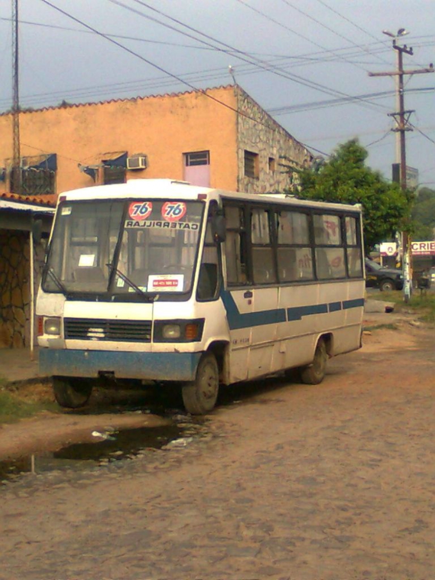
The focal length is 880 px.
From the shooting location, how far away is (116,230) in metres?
10.3

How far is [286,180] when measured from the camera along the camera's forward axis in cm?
3394

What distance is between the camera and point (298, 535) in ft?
18.7

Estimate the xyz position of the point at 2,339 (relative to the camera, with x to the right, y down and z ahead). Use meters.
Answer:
(-3.82, 0.88, 15.67)

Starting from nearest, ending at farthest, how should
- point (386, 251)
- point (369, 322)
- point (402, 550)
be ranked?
point (402, 550) → point (369, 322) → point (386, 251)

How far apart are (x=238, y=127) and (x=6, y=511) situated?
80.6 ft

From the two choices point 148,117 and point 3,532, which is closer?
point 3,532

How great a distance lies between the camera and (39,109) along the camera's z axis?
3275 centimetres

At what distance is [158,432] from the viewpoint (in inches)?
368

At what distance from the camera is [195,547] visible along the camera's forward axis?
5441 millimetres

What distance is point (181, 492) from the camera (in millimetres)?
6836

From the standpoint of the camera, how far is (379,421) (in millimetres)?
9883

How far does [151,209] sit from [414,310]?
74.0 feet

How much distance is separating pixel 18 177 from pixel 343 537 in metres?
24.8

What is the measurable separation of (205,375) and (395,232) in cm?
1861

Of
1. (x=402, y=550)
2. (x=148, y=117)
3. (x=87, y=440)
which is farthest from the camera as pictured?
(x=148, y=117)

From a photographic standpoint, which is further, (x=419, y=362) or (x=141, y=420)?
(x=419, y=362)

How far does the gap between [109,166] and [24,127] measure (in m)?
4.32

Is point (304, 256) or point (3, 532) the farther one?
point (304, 256)

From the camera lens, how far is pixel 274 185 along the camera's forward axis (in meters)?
32.8

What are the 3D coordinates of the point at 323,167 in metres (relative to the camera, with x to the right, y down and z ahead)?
(3.31, -3.82, 27.45)

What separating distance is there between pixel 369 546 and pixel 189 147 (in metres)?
25.8

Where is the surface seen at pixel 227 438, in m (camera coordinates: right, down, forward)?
(0.10, 1.52, 9.02)
